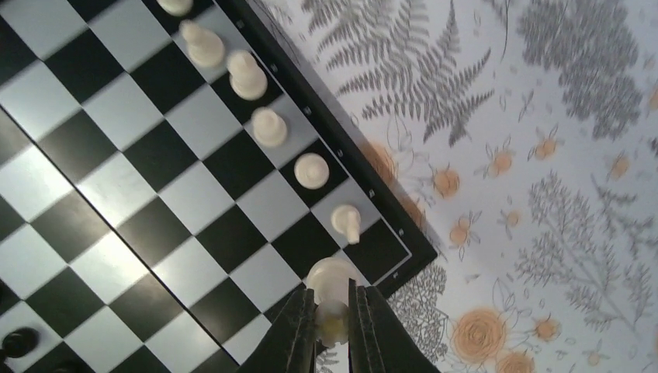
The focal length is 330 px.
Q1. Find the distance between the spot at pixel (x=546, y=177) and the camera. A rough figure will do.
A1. 0.24 m

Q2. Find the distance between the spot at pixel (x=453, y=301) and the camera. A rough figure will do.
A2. 0.24 m

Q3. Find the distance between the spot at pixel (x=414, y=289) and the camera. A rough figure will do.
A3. 0.23 m

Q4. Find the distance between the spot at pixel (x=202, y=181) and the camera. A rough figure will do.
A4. 0.19 m

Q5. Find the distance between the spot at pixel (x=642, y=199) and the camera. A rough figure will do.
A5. 0.25 m

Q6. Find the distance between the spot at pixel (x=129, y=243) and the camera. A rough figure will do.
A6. 0.19 m

